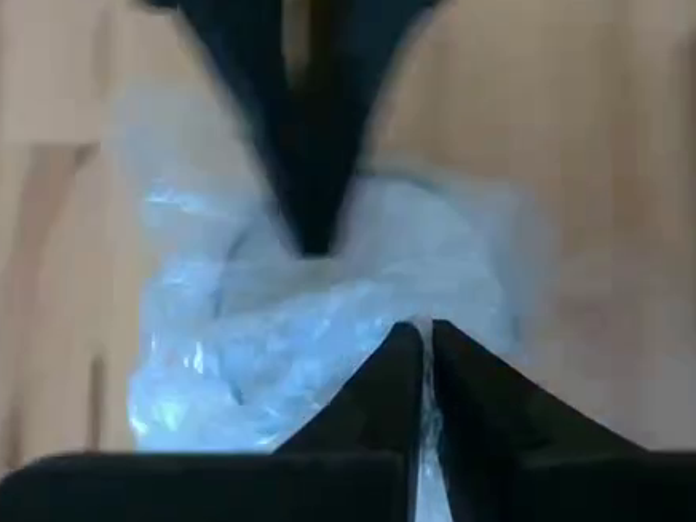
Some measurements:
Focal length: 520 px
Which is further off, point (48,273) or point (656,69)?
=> Point (656,69)
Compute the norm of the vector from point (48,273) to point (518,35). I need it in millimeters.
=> 266 mm
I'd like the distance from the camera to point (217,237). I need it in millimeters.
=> 250 mm
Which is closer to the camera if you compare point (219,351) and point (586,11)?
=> Point (219,351)
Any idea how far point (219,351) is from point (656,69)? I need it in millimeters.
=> 286 mm
